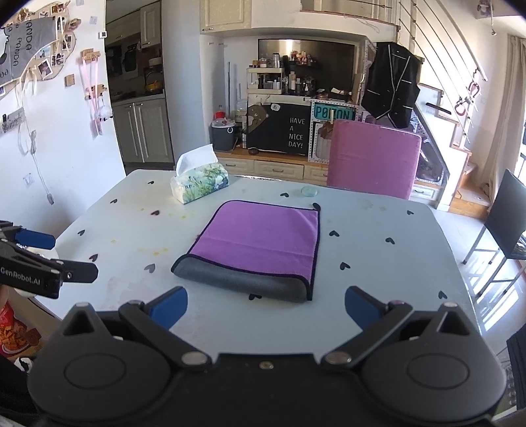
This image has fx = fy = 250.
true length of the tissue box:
18.9 cm
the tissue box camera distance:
73.5 cm
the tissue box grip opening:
9.2 cm
